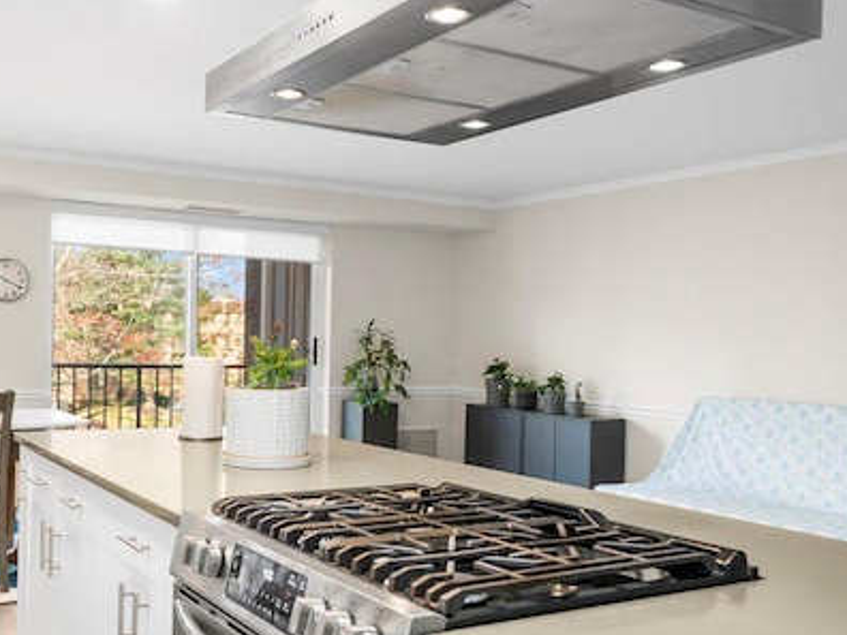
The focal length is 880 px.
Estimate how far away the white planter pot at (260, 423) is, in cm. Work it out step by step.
Endpoints: (222, 428), (309, 428)
Real size ≈ 22.3 cm
Apparent size = 309 - 222 = 87 px
Depth = focal length * real size / apparent size = 880 * 22.3 / 87 = 225.6 cm
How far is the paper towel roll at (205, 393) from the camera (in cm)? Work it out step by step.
Endpoints: (204, 356), (199, 441)
Real size ≈ 26.6 cm
Apparent size = sqrt((204 - 199)^2 + (441 - 356)^2) = 85 px
Depth = focal length * real size / apparent size = 880 * 26.6 / 85 = 275.4 cm
